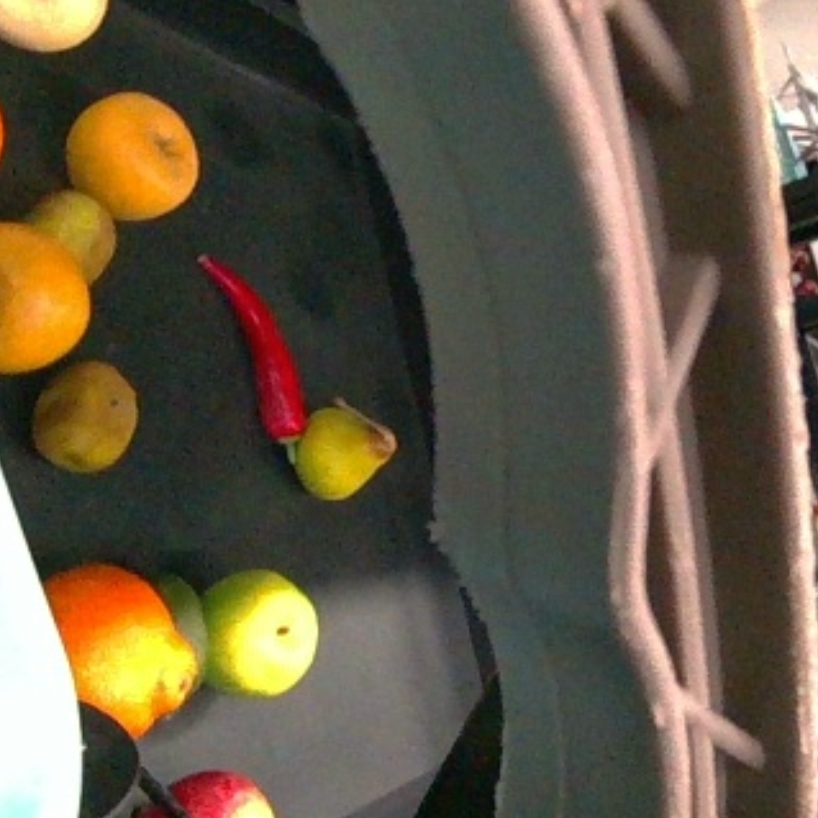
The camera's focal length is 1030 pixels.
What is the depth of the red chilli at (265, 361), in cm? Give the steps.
Physical size ~ 13.4 cm
Edges: (230, 268), (294, 436)
Apparent size = sqrt((294 - 230)**2 + (436 - 268)**2) = 180 px
Distance = focal length * physical size / apparent size = 1030 * 13.4 / 180 = 76.7 cm
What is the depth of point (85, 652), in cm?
49.2
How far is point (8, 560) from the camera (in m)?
0.216
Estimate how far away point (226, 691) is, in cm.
63.7
